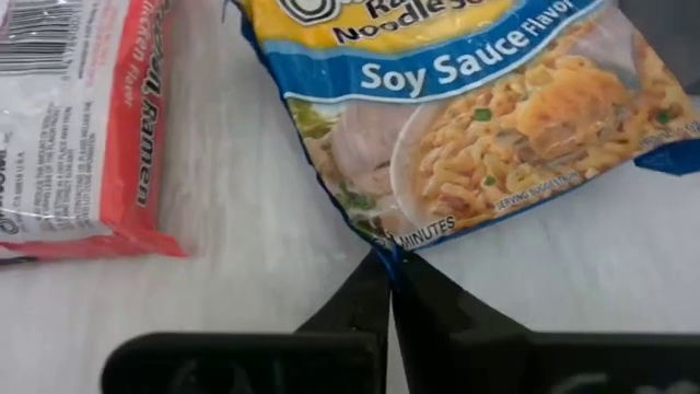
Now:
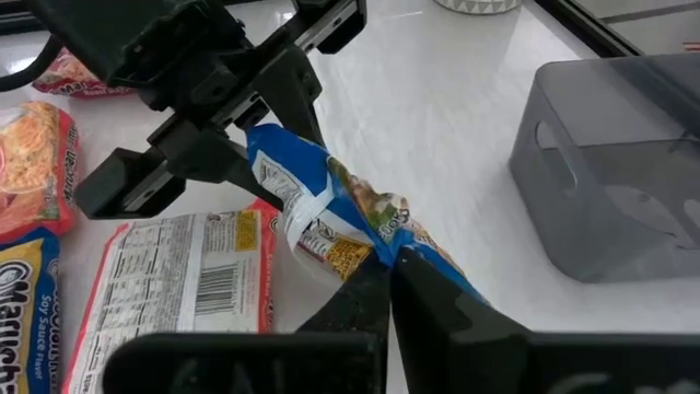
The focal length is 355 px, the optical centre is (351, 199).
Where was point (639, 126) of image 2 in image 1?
out of view
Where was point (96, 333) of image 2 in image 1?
out of view
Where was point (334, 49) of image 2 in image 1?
out of view
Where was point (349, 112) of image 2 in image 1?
out of view
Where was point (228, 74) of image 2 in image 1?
out of view
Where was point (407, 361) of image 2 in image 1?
on the gripper
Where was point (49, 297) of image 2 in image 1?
out of view
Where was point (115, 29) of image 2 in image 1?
moved
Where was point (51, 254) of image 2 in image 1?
out of view
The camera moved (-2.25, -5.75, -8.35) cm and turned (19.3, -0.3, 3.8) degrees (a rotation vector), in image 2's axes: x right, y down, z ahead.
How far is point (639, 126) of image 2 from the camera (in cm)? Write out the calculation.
Match in image 1: out of view, so can't triangulate
Estimated depth: about 29.4 cm
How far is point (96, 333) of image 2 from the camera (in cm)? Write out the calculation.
Match in image 1: out of view, so can't triangulate
Estimated depth: about 19.3 cm
